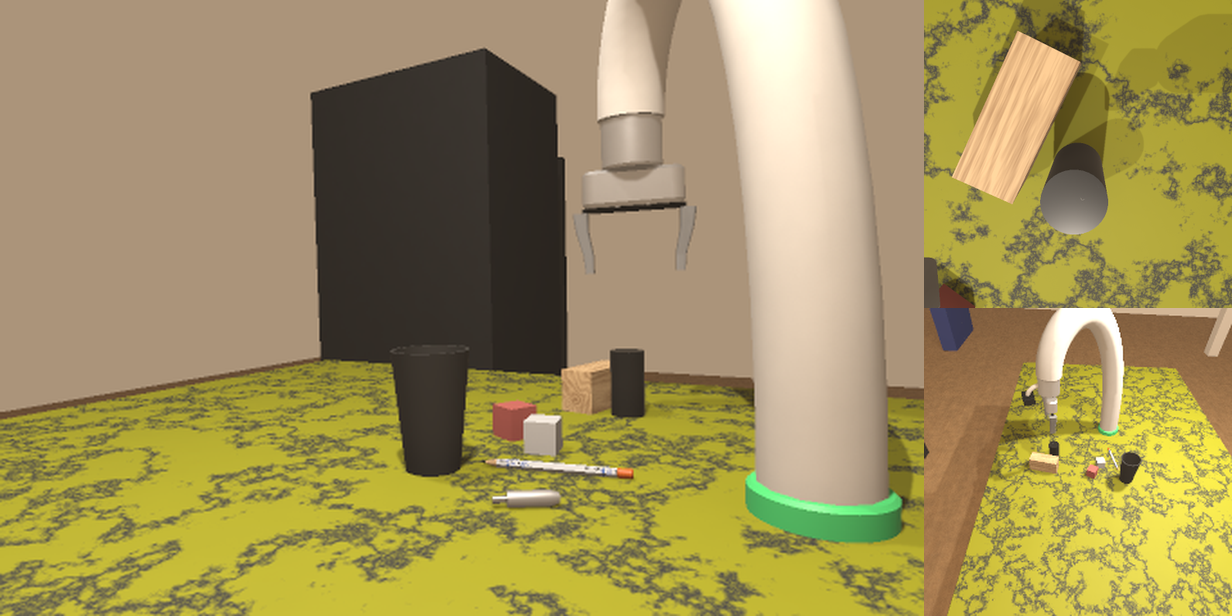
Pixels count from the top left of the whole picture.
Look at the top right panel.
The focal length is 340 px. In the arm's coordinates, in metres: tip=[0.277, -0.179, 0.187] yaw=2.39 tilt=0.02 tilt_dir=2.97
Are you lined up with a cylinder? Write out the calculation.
Cylinder: pixel (1075, 190)
Spot straight below the gripper: (1090, 183)
Error right in the picture ≈ -0.009 m
Error up in the picture ≈ -0.004 m
Picture right, in the arm's axes = (cos(yaw), sin(yaw)) = (cos(2.39), sin(2.39)) = (-0.731, 0.683)
Picture up, in the arm's axes = (-sin(yaw), cos(yaw)) = (-0.683, -0.731)
Move = error right * picture right + error up * picture up = -0.009 * (-0.731, 0.683) + (-0.004) * (-0.683, -0.731) = (0.009, -0.003) m
Goal = tip + move = (0.277, -0.179) + (0.009, -0.003) = (0.286, -0.182) m
Distance to move = sqrt(0.009^2 + (-0.003)^2) = 0.009 m
Lined up (within 0.02 m)? 0.009 < 0.02, so yes
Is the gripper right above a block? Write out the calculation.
Block: pixel (1016, 118)
Spot straight below the gripper: (1090, 183)
Error right in the picture ≈ -0.045 m
Error up in the picture ≈ 0.035 m
Picture right, in the arm's axes = (cos(yaw), sin(yaw)) = (cos(2.39), sin(2.39)) = (-0.731, 0.683)
Picture up, in the arm's axes = (-sin(yaw), cos(yaw)) = (-0.683, -0.731)
Move = error right * picture right + error up * picture up = -0.045 * (-0.731, 0.683) + 0.035 * (-0.683, -0.731) = (0.009, -0.056) m
Goal = tip + move = (0.277, -0.179) + (0.009, -0.056) = (0.286, -0.235) m
Distance to move = sqrt(0.009^2 + (-0.056)^2) = 0.057 m
Lined up (within 0.02 m)? 0.057 >= 0.02, so no
